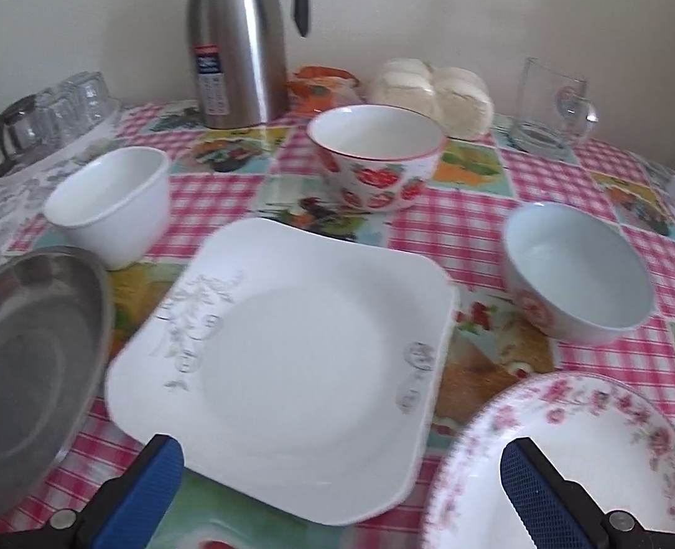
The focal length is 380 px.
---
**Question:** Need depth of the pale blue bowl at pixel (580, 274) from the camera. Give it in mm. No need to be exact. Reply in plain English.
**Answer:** Depth: 233 mm.

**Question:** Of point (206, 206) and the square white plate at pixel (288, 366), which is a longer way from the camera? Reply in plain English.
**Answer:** Point (206, 206) is more distant.

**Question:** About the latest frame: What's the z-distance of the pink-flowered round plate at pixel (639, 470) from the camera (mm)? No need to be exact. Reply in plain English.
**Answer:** 148 mm, roughly.

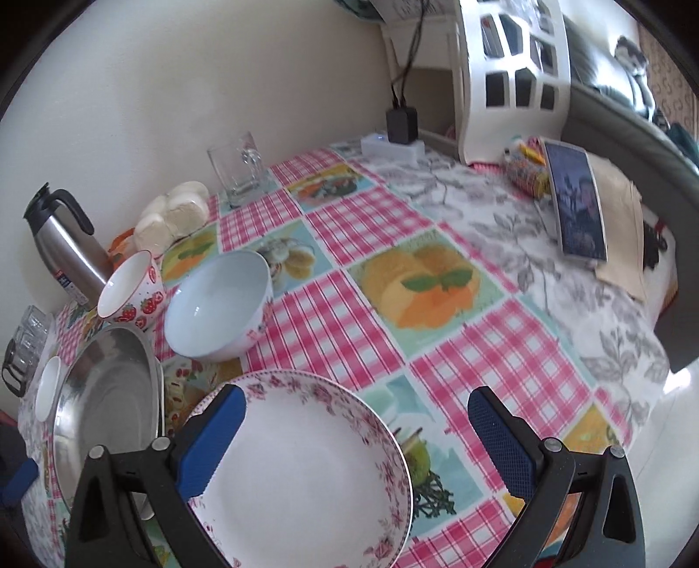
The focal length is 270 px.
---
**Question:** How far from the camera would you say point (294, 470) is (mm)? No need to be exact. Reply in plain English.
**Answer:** Roughly 163 mm from the viewpoint.

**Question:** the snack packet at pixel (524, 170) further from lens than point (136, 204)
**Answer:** No

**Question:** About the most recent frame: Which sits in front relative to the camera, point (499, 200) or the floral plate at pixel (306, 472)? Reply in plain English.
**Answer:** Closer: the floral plate at pixel (306, 472)

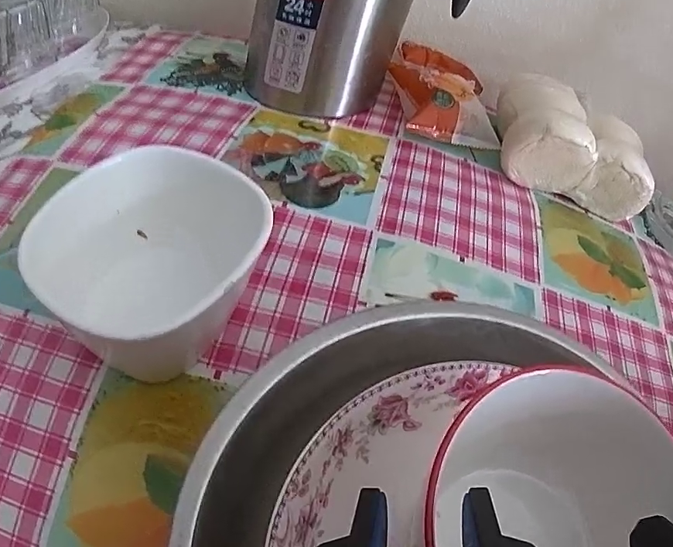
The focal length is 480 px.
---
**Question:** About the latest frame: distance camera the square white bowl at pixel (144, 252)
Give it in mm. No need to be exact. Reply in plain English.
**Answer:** That's 261 mm.

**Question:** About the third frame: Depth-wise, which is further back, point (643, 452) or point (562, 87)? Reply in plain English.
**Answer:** Point (562, 87) is deeper.

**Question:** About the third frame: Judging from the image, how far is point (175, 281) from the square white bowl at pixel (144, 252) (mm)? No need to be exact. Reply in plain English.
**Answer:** Straight line: 30 mm.

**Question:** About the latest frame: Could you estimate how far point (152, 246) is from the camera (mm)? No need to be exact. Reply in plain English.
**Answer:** Maybe 263 mm.

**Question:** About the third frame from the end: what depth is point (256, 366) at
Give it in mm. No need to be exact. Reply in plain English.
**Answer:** The depth is 209 mm.

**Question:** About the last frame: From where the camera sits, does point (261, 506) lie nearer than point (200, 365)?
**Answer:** Yes

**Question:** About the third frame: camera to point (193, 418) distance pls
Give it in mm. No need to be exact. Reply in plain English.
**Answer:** It's 208 mm away.

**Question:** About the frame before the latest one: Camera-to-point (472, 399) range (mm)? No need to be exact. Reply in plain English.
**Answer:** About 100 mm.

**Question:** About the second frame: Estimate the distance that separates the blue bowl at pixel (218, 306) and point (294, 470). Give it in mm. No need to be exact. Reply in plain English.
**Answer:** It comes to 167 mm.

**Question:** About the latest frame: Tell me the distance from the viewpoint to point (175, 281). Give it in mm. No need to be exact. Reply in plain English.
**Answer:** I'd estimate 253 mm.

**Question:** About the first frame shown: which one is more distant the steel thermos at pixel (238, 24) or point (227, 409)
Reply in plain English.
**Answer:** The steel thermos at pixel (238, 24) is farther.

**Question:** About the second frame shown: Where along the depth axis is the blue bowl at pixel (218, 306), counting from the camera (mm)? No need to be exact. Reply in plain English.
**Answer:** Estimated at 239 mm.

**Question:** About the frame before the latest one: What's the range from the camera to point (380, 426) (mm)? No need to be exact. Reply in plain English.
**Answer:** Somewhere near 153 mm.

